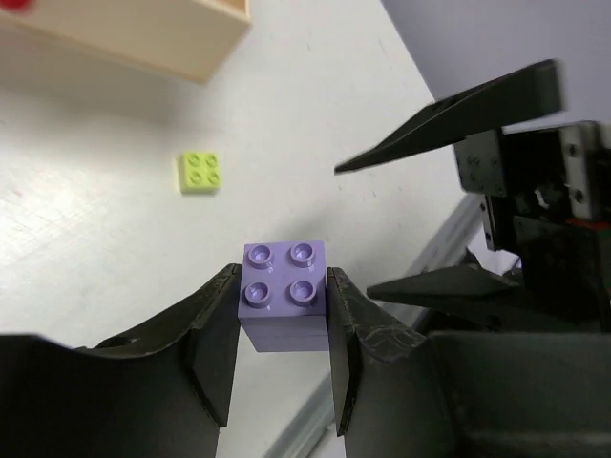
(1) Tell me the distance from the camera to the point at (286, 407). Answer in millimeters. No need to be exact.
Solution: 352 millimetres
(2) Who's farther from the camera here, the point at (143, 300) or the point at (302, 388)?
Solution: the point at (302, 388)
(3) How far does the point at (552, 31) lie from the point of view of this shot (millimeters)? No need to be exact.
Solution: 500 millimetres
